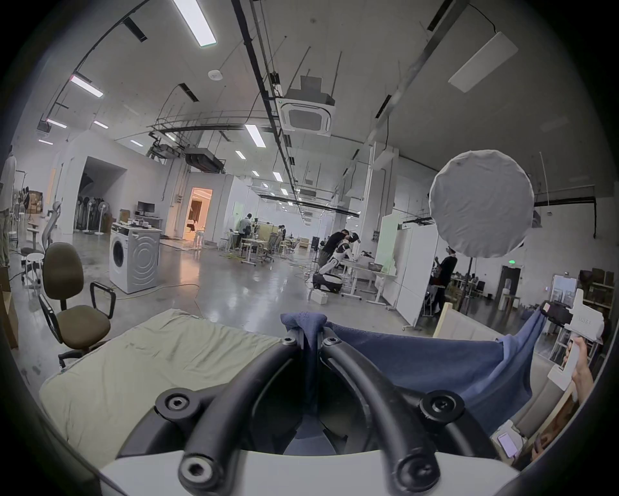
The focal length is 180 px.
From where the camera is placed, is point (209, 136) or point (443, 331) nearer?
point (443, 331)

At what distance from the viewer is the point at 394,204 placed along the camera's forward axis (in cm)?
607.9

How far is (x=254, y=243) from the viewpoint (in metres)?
5.98

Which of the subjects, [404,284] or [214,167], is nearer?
[404,284]

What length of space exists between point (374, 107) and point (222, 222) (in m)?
6.46

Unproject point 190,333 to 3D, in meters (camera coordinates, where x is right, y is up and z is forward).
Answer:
(-0.679, -0.478, 0.828)

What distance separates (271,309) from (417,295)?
7.863 feet

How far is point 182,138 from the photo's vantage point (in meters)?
5.21

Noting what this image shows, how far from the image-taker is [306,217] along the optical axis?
7.56 m

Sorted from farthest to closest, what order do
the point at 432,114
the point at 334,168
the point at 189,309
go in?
the point at 334,168 > the point at 432,114 > the point at 189,309

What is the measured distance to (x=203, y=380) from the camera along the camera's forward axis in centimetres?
54.4

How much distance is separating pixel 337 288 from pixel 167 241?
19.672 feet

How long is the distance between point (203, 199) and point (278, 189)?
10.444 ft

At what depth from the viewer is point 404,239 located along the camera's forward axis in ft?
12.22

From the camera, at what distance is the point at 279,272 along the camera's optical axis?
16.896 feet

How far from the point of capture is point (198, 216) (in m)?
6.50

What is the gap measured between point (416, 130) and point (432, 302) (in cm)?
486.4

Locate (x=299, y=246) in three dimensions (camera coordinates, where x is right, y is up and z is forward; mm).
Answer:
(-409, 84, 7157)

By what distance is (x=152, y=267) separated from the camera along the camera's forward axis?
1.90 m

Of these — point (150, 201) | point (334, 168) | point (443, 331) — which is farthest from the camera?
point (334, 168)

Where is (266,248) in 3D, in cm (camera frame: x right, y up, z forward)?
(-151.3, 1.8, 624.5)

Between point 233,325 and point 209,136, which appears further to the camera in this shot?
point 209,136

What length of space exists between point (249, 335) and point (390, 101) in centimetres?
456.8
